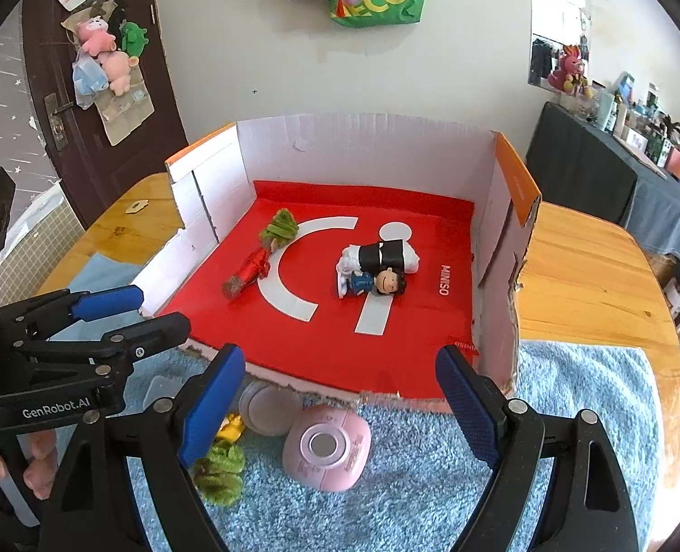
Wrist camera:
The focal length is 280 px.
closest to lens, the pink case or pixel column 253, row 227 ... the pink case
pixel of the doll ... column 377, row 280
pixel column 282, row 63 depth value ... 1093 mm
